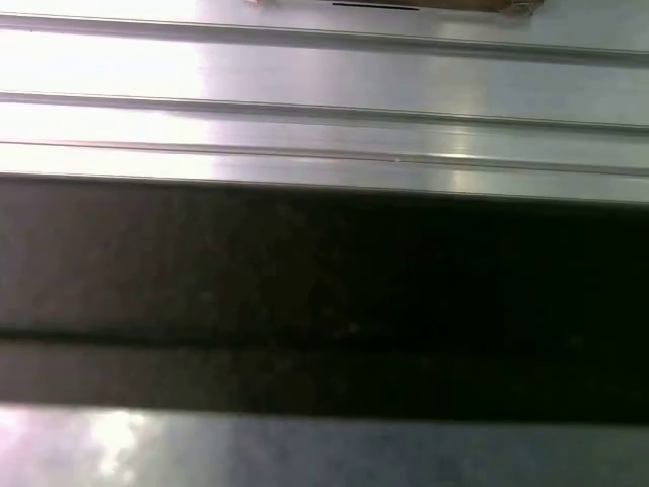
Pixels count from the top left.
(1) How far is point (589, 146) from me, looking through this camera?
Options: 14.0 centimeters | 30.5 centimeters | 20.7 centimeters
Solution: 20.7 centimeters
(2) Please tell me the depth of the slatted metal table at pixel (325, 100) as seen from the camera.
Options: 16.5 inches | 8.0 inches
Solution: 8.0 inches
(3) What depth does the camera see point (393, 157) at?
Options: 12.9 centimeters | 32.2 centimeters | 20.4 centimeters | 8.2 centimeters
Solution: 20.4 centimeters
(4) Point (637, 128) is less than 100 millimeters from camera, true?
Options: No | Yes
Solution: No
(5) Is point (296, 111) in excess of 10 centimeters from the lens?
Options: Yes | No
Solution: Yes
